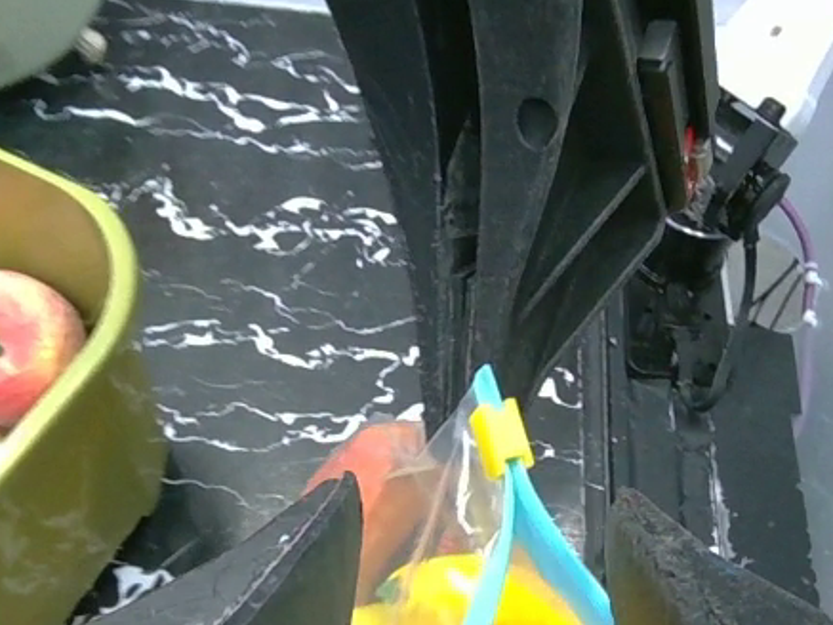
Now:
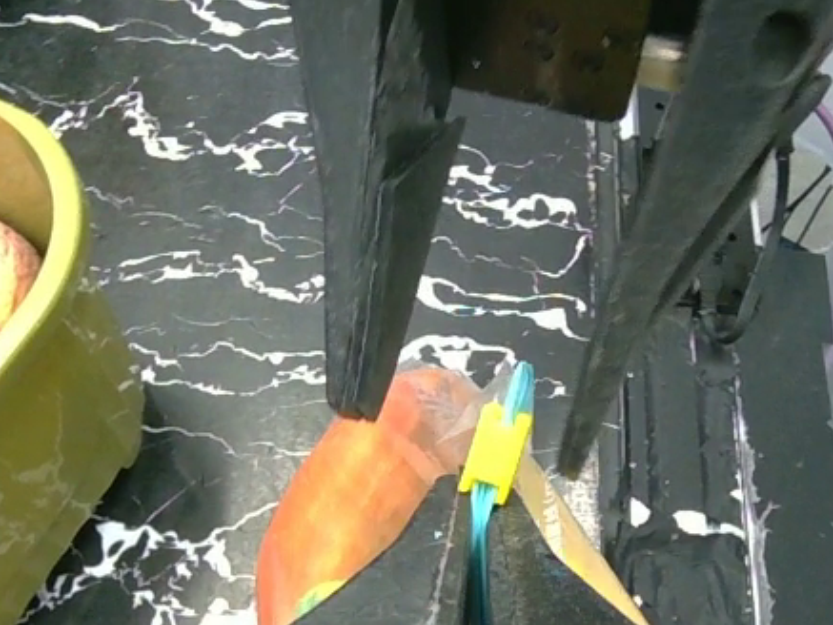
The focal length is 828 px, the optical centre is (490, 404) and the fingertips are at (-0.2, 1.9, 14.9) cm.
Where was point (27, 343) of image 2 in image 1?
[78, 393]
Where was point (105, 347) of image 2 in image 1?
[142, 402]
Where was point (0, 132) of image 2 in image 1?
[62, 204]
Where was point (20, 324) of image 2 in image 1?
[75, 374]
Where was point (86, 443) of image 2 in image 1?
[113, 491]
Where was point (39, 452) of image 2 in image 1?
[66, 500]
